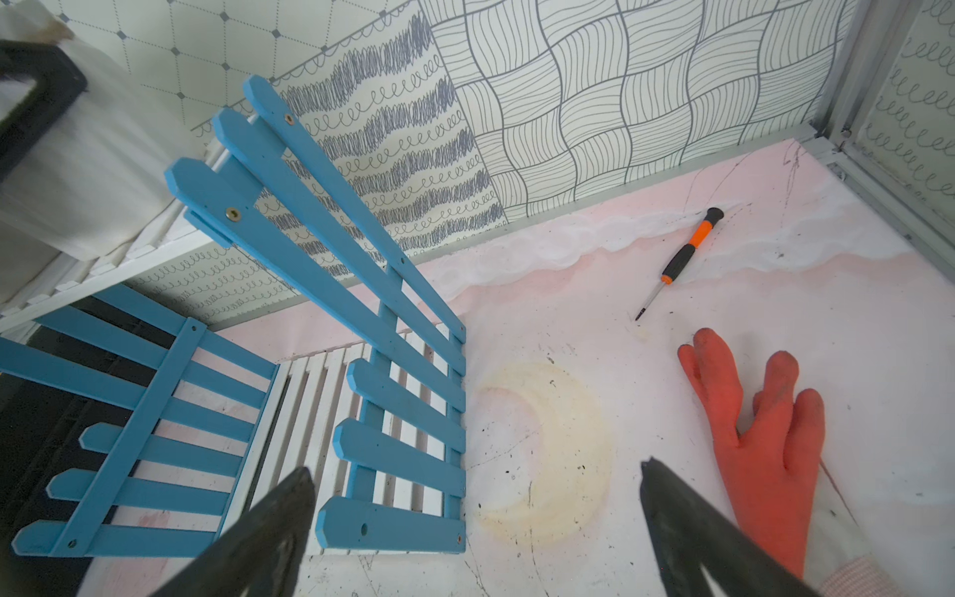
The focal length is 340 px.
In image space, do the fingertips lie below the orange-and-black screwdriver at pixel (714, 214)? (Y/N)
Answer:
Y.
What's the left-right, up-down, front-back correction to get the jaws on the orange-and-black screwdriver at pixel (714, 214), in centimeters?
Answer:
right 24.9; up 0.0; forward 28.6
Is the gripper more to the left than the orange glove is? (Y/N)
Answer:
Y.
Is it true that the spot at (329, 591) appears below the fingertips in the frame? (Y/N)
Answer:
Y.
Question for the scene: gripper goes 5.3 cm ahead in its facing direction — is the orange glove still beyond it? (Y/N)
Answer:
Y.
